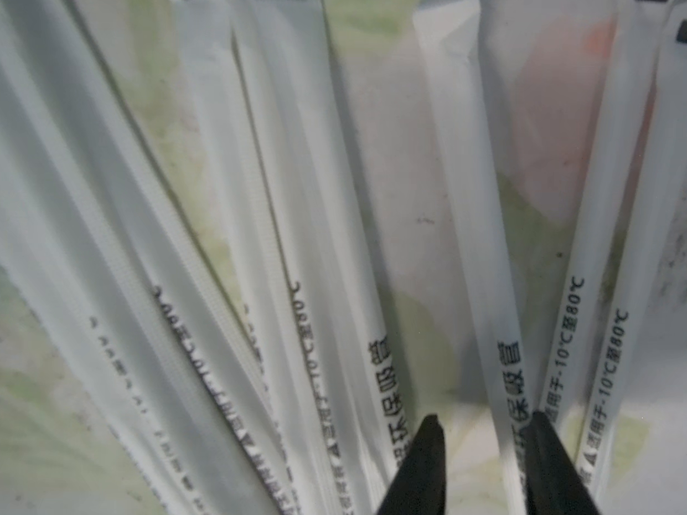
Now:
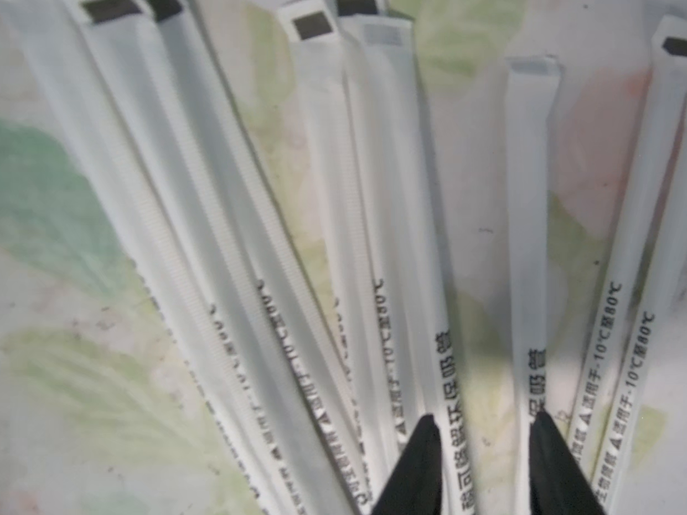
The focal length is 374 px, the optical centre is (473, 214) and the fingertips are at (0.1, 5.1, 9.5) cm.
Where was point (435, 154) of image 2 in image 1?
[357, 132]
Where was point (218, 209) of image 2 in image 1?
[99, 205]
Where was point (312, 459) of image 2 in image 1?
[235, 486]
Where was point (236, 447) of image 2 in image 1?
[147, 474]
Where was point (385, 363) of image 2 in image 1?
[310, 378]
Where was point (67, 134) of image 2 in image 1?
out of view
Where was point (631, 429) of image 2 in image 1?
[608, 442]
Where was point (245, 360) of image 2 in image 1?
[139, 380]
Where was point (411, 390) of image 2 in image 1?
[343, 407]
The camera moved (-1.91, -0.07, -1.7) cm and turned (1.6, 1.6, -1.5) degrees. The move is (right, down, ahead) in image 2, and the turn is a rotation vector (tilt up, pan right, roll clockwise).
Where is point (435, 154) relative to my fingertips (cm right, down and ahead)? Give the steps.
Match in image 1: (357, 132)
Lens distortion: small
With the camera's turn undone = (357, 132) rotated by (-1.6, -1.6, 1.5) degrees = (348, 139)
Shift in x = 348 - 435 = -87 px
Pixels from centre = 348 - 473 = -125 px
Depth = (focal length * move right - pixels from centre * move ahead) / shift = (374 * (-1.91) - (-125) * (-1.7)) / (-87) = (-714.34 - 212.5) / (-87) = -926.84 / (-87) = 10.7 cm
Right of the camera = (x - centre x) * depth / focal length = (435 - 473) * 10.7 / 374 = -1.1 cm
Down from the camera = (y - centre y) * depth / focal length = (154 - 214) * 10.7 / 374 = -1.7 cm
From the fingertips = (right, down, depth) - fingertips = (-1.1, -1.7, 10.7) - (0.1, 5.1, 9.5) = (-1.2, -6.8, 1.2) cm
Is that point where the fingertips would close? no
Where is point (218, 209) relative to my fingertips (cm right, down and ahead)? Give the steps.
Match in image 1: (99, 205)
Lens distortion: small
With the camera's turn undone = (99, 205) rotated by (-1.6, -1.6, 1.5) degrees = (78, 205)
Shift in x = 78 - 218 = -140 px
Pixels from centre = 78 - 473 = -395 px
Depth = (focal length * move right - pixels from centre * move ahead) / shift = (374 * (-1.91) - (-395) * (-1.7)) / (-140) = (-714.34 - 671.5) / (-140) = -1385.84 / (-140) = 9.9 cm
Right of the camera = (x - centre x) * depth / focal length = (218 - 473) * 9.9 / 374 = -6.8 cm
Down from the camera = (y - centre y) * depth / focal length = (209 - 214) * 9.9 / 374 = -0.1 cm
From the fingertips = (right, down, depth) - fingertips = (-6.8, -0.1, 9.9) - (0.1, 5.1, 9.5) = (-6.9, -5.2, 0.4) cm
Is that point where the fingertips would close? no
